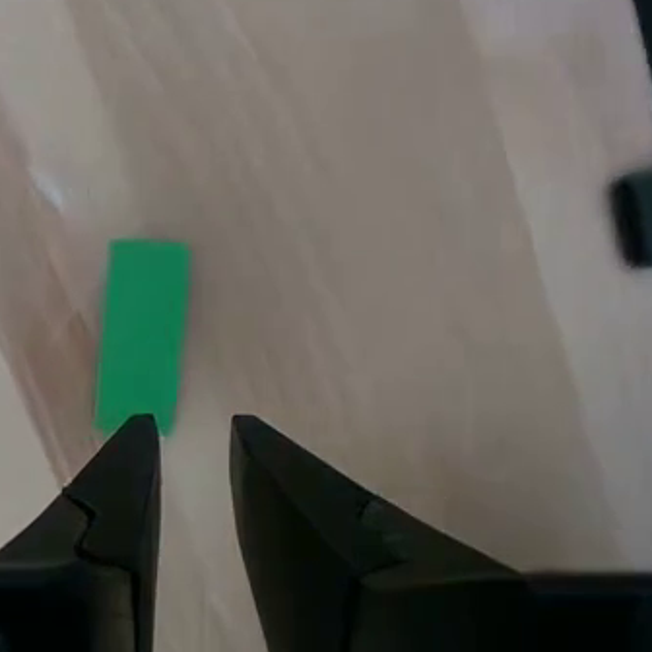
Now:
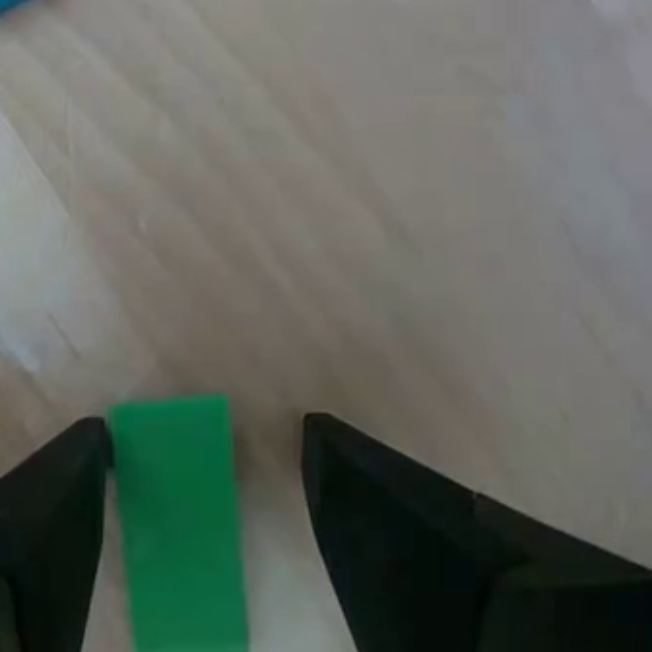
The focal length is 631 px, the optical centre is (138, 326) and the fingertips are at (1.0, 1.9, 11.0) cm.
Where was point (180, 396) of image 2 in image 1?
[157, 240]
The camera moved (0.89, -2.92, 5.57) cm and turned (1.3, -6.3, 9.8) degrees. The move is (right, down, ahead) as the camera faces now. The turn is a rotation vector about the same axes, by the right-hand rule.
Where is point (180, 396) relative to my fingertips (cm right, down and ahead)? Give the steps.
Same point in image 1: (157, 240)
Lens distortion: small
Corrected for the turn = (157, 240) rotated by (-1.3, 6.3, -9.8) degrees = (213, 246)
Parallax in y = 246 - 396 = -150 px
Pixels from centre = 246 - 326 = -80 px
Depth = (focal length × move down - pixels from centre × move ahead) / parallax = (631 × (-2.92) - (-80) × 5.57) / (-150) = (-1842.52 - (-445.6)) / (-150) = -1396.92 / (-150) = 9.3 cm
Right of the camera = (x - centre x) × depth / focal length = (180 - 138) × 9.3 / 631 = 0.6 cm
Down from the camera = (y - centre y) × depth / focal length = (396 - 326) × 9.3 / 631 = 1.0 cm
Offset = (right, down, depth) - fingertips = (0.6, 1.0, 9.3) - (1.0, 1.9, 11.0) = (-0.4, -0.9, -1.7) cm
Is that point where the fingertips would close? maybe
